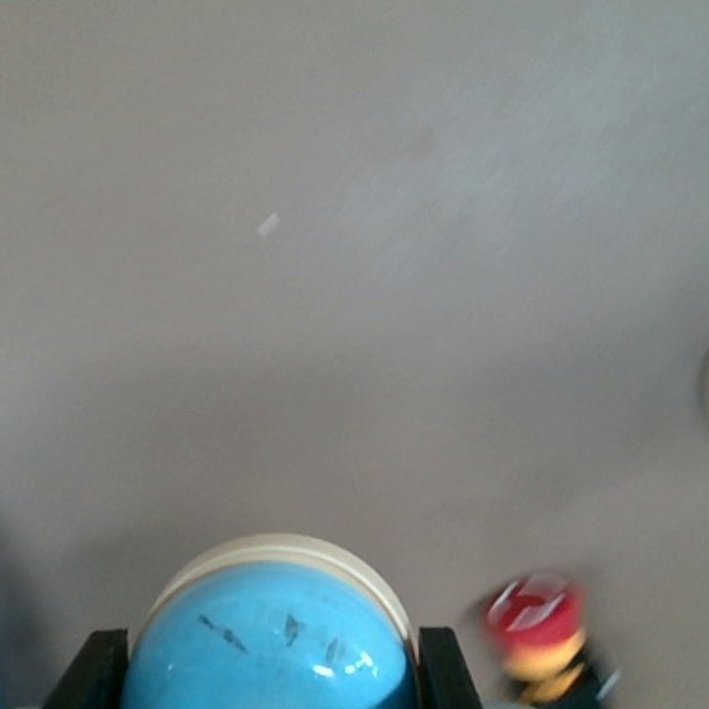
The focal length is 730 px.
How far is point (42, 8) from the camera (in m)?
0.28
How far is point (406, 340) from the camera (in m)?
0.30
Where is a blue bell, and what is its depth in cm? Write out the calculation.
Pixel: (270, 694)
Edges: (125, 689), (417, 689)
Size in pixels = 417 − 125 = 292 px
True size ≈ 5.4 cm
Distance from the camera = focal length × true size / size in pixels = 730 × 5.4 / 292 = 13.5 cm
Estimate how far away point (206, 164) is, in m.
0.29
